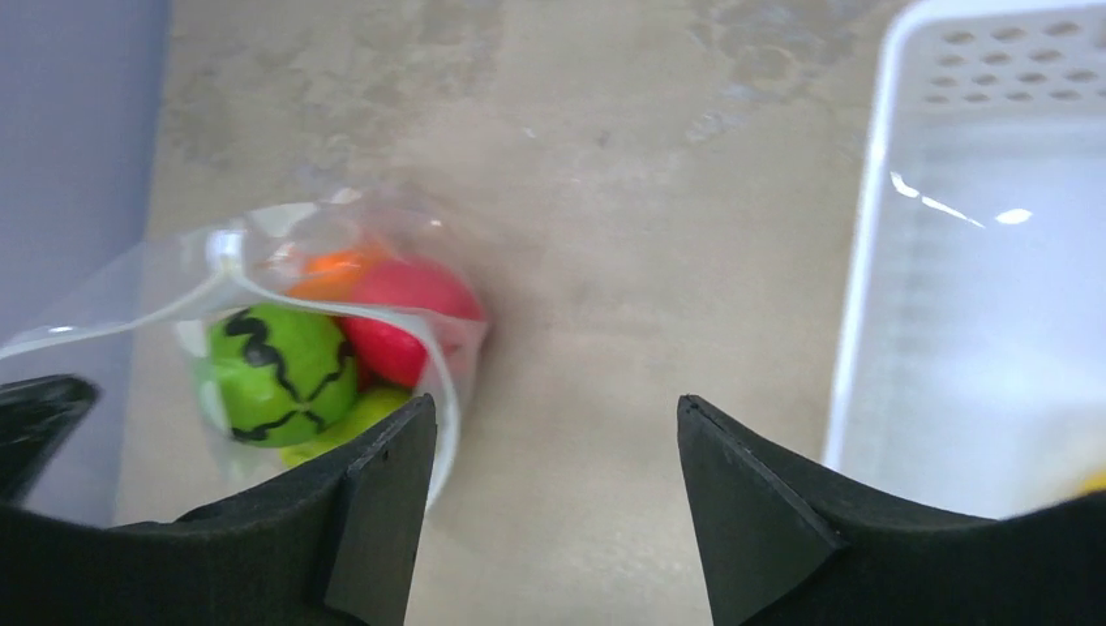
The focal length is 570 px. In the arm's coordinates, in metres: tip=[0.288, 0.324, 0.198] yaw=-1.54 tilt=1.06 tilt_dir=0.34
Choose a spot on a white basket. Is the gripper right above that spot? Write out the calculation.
White basket: at (969, 414)
Going straight down, the gripper lands at: (715, 420)
Gap right in the image ≈ 0.113 m
Gap up in the image ≈ 0.004 m
Image right, in the arm's axes = (cos(yaw), sin(yaw)) = (cos(-1.54), sin(-1.54)) = (0.031, -1.000)
Image up, in the arm's axes = (-sin(yaw), cos(yaw)) = (1.000, 0.031)
Move = gap right × image right + gap up × image up = 0.113 × (0.031, -1.000) + 0.004 × (1.000, 0.031) = (0.008, -0.113) m
Goal = tip + move = (0.288, 0.324) + (0.008, -0.113) = (0.296, 0.211) m
Length of the move = √(0.008² + (-0.113)²) = 0.113 m
Lined up (within 0.02 m)? 0.113 ≥ 0.02, so no
